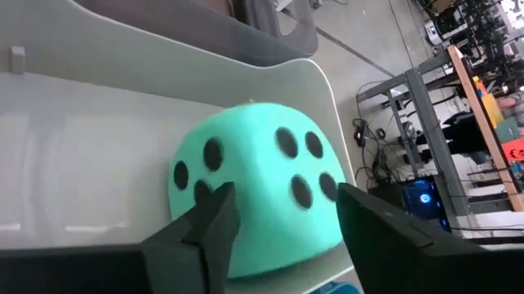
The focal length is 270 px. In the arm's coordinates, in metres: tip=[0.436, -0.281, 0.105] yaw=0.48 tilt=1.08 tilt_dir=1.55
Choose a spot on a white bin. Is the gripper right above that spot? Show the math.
White bin: pixel (97, 147)
Spot straight below the gripper: (289, 193)
Offset right in the image ≈ -0.061 m
Offset up in the image ≈ 0.034 m
Image right, in the arm's axes = (cos(yaw), sin(yaw)) = (cos(0.48), sin(0.48)) = (0.887, 0.462)
Image up, in the arm's axes = (-sin(yaw), cos(yaw)) = (-0.462, 0.887)
Move = offset right · image right + offset up · image up = -0.061 · (0.887, 0.462) + 0.034 · (-0.462, 0.887) = (-0.070, 0.002) m
Target = tip + move = (0.436, -0.281) + (-0.070, 0.002) = (0.366, -0.279) m
Length of the move = √((-0.070)² + 0.002²) = 0.070 m
Lined up (within 0.02 m)? 0.070 ≥ 0.02, so no
